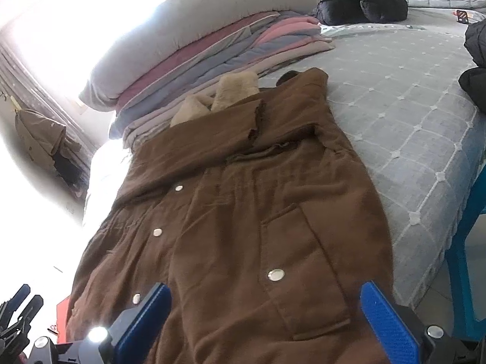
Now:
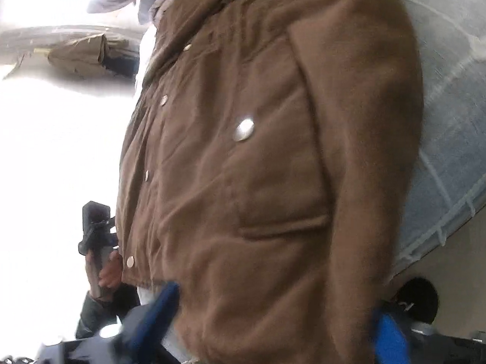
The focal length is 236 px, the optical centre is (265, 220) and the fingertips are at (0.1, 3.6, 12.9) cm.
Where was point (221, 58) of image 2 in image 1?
[233, 211]
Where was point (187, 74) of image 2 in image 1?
[198, 217]
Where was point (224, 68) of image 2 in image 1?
[237, 220]
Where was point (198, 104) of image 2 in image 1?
[218, 247]
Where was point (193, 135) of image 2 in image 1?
[219, 271]
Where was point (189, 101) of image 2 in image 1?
[204, 241]
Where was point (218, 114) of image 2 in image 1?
[239, 257]
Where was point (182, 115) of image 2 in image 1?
[197, 252]
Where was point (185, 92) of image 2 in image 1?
[196, 232]
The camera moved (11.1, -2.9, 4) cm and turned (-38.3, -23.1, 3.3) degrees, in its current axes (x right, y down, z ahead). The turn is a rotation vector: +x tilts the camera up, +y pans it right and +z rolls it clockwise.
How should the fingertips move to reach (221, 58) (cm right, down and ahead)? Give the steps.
Match in image 1: (233, 211)
Lens distortion: too large to triangulate
Depth by eye ≈ 20.7 cm
Right of the camera ≈ -4.7 cm
Down from the camera ≈ -17.4 cm
From the fingertips = (right, down, depth) − fingertips = (-4.7, -17.4, 20.7) − (0.1, 3.6, 12.9) = (-4.8, -21.0, 7.8) cm
Between the fingers? no
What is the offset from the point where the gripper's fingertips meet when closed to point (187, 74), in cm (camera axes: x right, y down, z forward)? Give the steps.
Match in image 1: (198, 217)
Lens distortion: too large to triangulate
Depth by eye ≈ 23.9 cm
Right of the camera ≈ -9.6 cm
Down from the camera ≈ -18.1 cm
From the fingertips = (right, down, depth) − fingertips = (-9.6, -18.1, 23.9) − (0.1, 3.6, 12.9) = (-9.7, -21.7, 11.0) cm
Between the fingers? no
